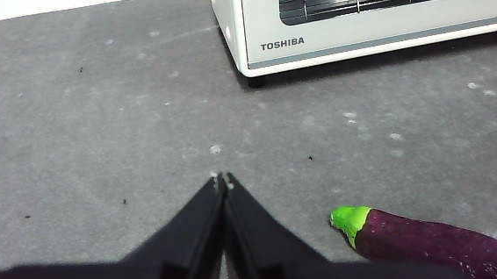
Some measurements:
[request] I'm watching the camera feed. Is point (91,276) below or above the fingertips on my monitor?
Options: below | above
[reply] below
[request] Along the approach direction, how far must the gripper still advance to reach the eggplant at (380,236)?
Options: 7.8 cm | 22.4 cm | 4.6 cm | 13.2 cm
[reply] 7.8 cm
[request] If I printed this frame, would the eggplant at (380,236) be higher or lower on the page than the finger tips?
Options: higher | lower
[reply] lower
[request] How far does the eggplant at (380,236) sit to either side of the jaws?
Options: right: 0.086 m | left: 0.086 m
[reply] right: 0.086 m
